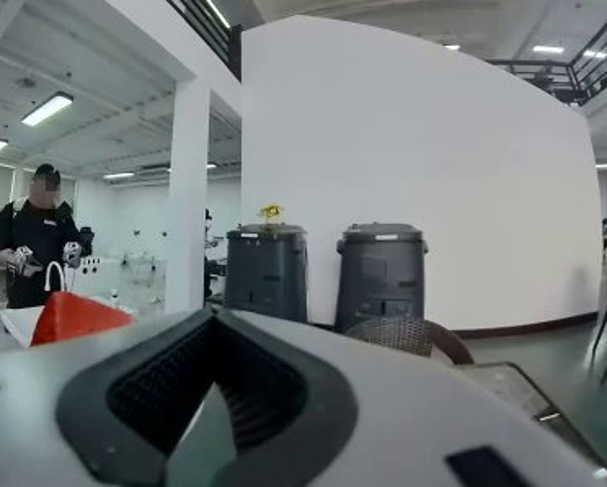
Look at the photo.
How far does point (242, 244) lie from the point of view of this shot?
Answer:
1.68 m.
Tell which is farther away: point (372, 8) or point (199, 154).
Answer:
Point (372, 8).
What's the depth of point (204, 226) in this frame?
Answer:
1.79 m.
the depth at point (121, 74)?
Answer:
1.46 m.
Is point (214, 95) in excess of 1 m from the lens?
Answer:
Yes.
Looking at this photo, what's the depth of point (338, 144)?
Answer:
2.26 m.
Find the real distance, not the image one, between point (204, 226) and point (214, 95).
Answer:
1.20 m.
